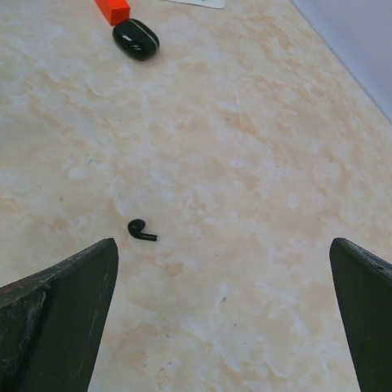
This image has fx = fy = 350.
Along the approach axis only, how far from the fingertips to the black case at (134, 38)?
Around 335 millimeters forward.

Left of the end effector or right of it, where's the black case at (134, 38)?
Left, I think.

